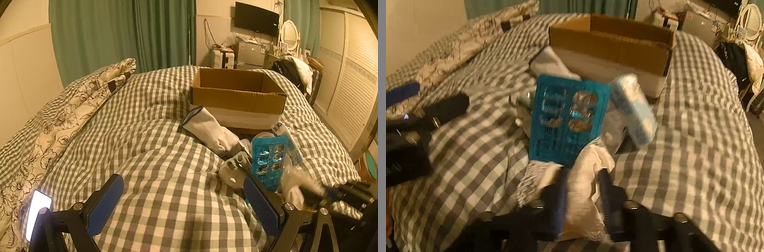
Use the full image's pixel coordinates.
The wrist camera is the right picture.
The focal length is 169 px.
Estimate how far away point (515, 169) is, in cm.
15.2
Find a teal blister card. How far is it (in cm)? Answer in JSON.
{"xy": [568, 120], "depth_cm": 15.9}
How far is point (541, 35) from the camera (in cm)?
40.9
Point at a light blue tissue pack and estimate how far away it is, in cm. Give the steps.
Position in the image: (634, 112)
Edges: (618, 76), (649, 143)
Size in pixels = √((649 - 618)² + (143 - 76)²) = 74 px
True size ≈ 7.4 cm
Distance = focal length · true size / size in pixels = 169 · 7.4 / 74 = 16.9 cm
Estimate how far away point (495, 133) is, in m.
0.175
